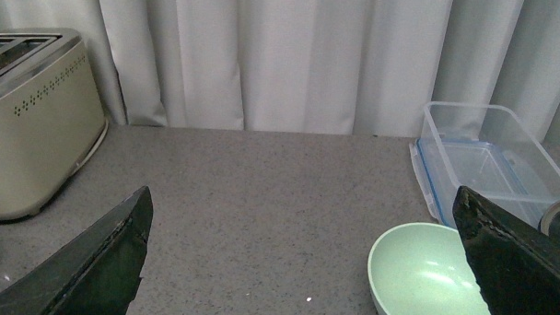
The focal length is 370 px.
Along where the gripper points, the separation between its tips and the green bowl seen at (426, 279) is 0.173 m.
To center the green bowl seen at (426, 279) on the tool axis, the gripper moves 0.164 m right and 0.279 m down.
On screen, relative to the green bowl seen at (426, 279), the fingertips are higher.
